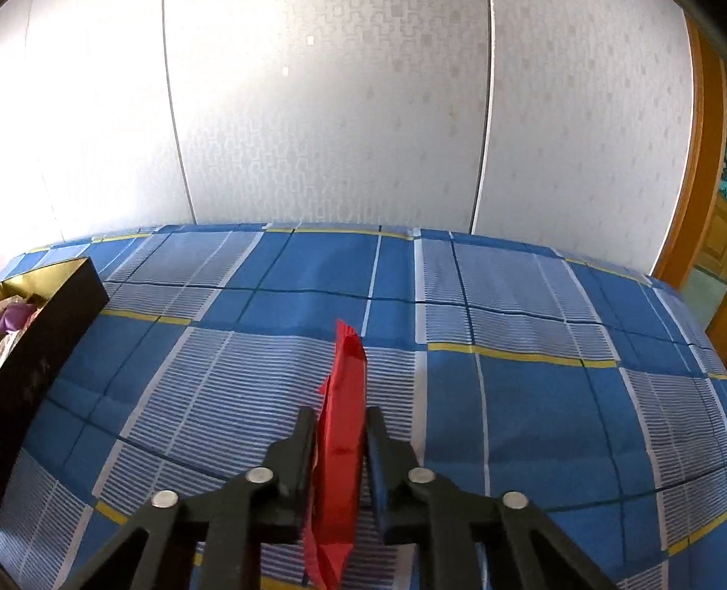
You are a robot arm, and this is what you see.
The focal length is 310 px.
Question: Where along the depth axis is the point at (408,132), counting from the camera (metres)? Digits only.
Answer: 0.347

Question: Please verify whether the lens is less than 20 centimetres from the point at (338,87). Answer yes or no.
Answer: no

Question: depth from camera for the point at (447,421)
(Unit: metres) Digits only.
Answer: 0.170

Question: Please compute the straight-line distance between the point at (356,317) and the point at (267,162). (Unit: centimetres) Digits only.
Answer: 29.4

